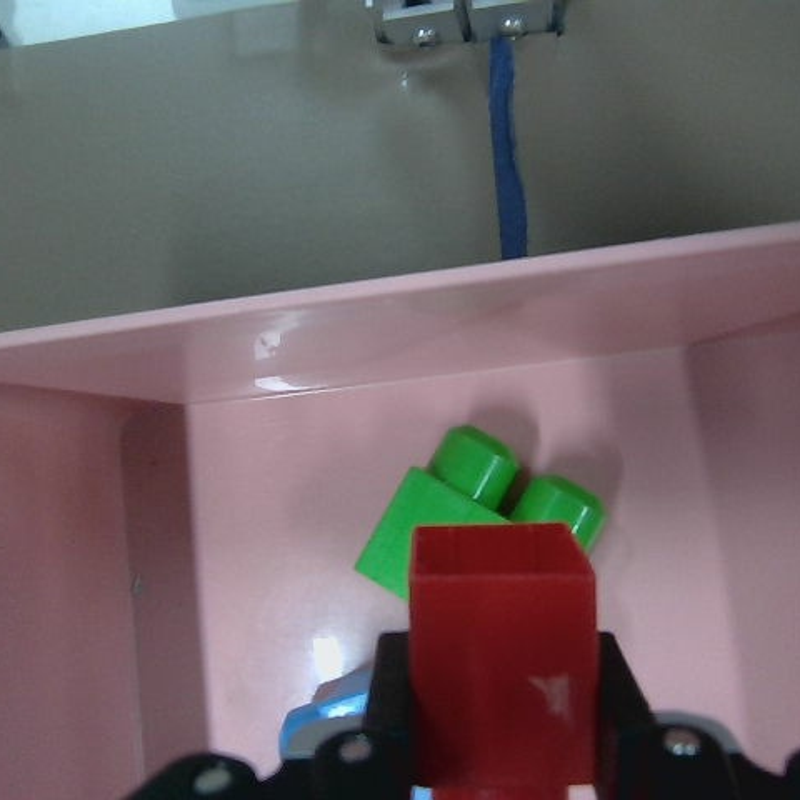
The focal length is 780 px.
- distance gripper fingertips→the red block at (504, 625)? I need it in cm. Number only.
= 3.6
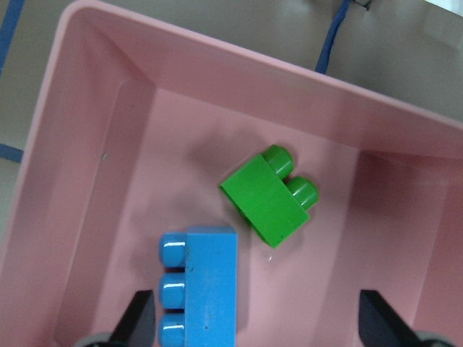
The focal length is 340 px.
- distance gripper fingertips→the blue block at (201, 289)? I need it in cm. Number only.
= 9.6
